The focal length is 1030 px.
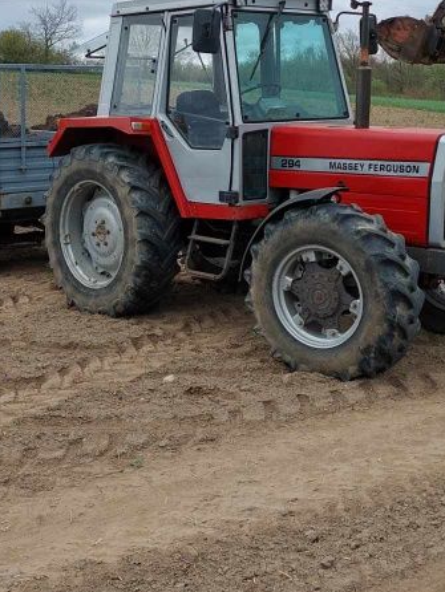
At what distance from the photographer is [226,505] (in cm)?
463

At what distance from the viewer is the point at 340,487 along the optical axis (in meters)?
4.82

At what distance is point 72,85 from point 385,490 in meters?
28.0

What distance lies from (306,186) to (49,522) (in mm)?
3362

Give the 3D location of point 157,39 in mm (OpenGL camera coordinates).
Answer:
(-487, 1938, -7594)

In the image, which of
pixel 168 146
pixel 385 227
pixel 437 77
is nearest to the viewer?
pixel 385 227

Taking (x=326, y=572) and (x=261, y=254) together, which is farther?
(x=261, y=254)

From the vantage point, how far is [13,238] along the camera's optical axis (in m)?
9.97

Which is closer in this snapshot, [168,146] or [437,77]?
[168,146]

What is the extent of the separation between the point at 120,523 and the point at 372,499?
113 centimetres

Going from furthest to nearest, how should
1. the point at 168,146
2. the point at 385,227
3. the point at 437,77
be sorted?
the point at 437,77, the point at 168,146, the point at 385,227

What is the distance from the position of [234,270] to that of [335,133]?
141 cm

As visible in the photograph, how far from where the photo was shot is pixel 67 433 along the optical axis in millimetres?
5517

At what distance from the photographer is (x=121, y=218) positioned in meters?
7.76

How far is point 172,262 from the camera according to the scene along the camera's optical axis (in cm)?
773

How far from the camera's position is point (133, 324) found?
7.72m

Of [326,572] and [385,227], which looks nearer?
[326,572]

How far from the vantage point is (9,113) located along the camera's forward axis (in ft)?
53.0

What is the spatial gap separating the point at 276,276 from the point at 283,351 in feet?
1.55

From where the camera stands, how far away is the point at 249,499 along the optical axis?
184 inches

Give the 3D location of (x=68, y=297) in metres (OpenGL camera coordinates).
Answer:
(-1.24, -0.01, -8.24)

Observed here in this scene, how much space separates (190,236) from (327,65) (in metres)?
1.64

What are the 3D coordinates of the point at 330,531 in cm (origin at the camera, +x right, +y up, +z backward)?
(44, -97, -440)
